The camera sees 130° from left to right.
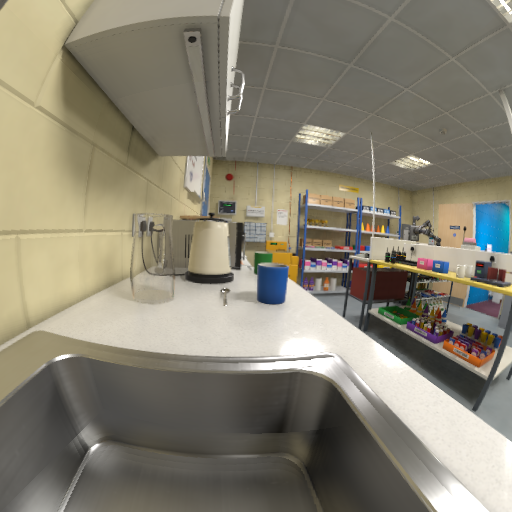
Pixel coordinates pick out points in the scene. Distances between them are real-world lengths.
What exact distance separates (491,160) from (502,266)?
2.32 m

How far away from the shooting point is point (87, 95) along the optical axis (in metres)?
0.33

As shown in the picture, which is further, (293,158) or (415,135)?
(293,158)

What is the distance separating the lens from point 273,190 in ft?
13.82

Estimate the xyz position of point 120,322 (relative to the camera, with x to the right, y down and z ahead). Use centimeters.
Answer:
(-25.5, 12.5, 36.0)

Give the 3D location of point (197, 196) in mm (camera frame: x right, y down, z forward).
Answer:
(-553, -563, 2040)

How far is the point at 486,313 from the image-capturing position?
8.331 ft

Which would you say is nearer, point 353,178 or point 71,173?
point 71,173

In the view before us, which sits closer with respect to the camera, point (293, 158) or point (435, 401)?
point (435, 401)

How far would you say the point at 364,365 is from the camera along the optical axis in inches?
10.58

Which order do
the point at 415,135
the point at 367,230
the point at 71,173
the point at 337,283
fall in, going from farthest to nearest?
the point at 337,283
the point at 367,230
the point at 415,135
the point at 71,173

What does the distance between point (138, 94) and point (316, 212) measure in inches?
167.73

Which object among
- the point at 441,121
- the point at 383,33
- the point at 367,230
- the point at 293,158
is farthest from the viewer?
the point at 367,230

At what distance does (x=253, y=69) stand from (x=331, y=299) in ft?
12.07

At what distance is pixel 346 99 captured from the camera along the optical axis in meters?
1.74

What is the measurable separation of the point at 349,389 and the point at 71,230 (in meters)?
0.59

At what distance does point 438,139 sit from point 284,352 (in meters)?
3.26

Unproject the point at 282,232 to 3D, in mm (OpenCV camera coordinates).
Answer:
(513, -455, 4338)

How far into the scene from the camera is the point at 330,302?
3712 millimetres

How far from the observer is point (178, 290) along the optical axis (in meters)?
0.63

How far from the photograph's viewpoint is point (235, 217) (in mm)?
4195

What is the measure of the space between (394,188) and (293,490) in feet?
19.11

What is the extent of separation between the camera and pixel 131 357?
252 mm
